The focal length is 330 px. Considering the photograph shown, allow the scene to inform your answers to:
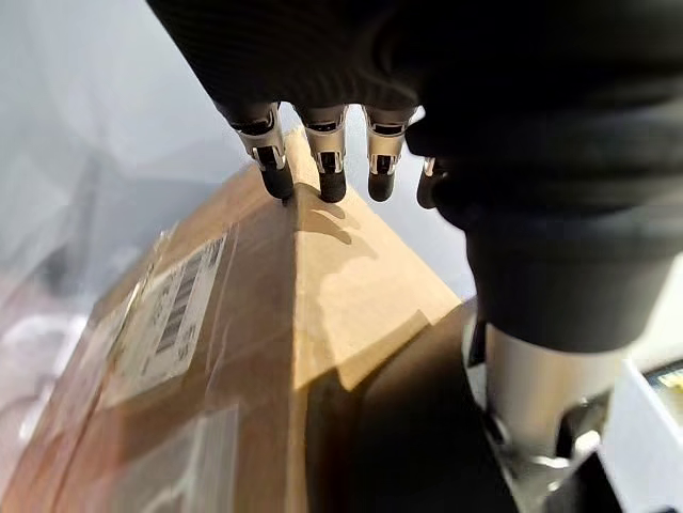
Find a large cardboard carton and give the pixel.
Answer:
(247, 353)

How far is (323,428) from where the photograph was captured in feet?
0.284

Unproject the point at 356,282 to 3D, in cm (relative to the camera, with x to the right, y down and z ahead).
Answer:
(0.3, 0.3, 13.8)

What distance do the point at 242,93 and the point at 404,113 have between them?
6.2cm

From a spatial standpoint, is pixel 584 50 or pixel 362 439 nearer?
pixel 584 50

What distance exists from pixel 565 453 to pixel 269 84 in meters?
0.106

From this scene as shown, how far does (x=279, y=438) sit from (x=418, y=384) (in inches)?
1.52

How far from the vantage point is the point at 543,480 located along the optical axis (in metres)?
0.071

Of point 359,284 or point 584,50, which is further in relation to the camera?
point 359,284

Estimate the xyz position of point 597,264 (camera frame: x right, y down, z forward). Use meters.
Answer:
(0.038, -0.002, 0.052)

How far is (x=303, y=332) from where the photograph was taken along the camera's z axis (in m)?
0.102

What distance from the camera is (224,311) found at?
0.449ft

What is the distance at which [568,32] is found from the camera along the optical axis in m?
0.041

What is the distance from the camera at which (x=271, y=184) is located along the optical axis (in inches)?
5.87

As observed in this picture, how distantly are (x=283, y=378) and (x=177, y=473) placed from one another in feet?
0.151

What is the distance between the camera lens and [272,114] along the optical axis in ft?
0.386

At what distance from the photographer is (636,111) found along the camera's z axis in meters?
0.044

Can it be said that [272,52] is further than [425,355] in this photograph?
No
